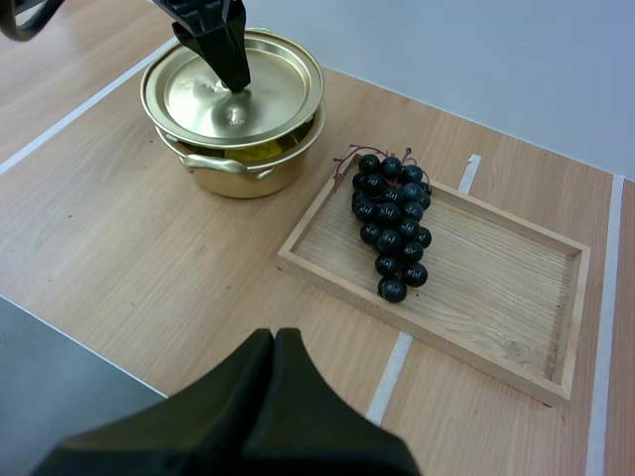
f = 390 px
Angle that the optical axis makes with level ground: 57 deg
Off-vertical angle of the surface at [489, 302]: 89 deg
